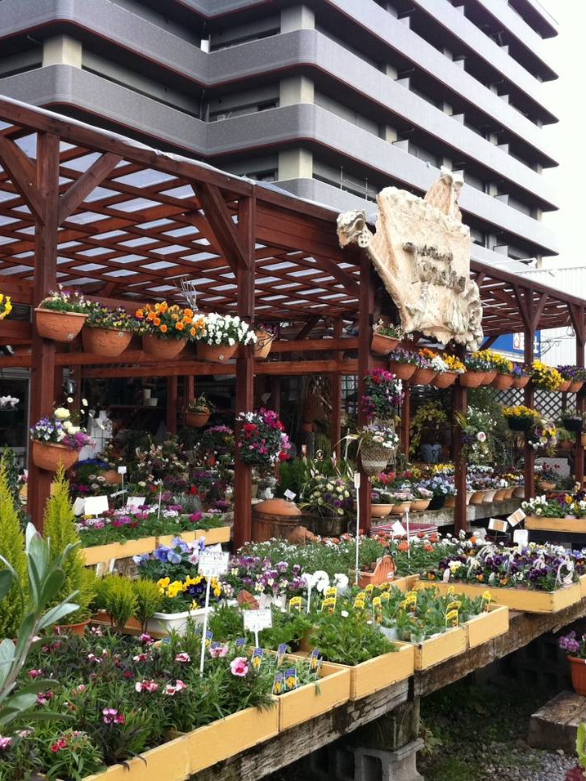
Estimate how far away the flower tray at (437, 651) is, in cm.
409.8
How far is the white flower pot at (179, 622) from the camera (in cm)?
392.4
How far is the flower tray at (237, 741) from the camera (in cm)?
285.7
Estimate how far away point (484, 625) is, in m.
4.61
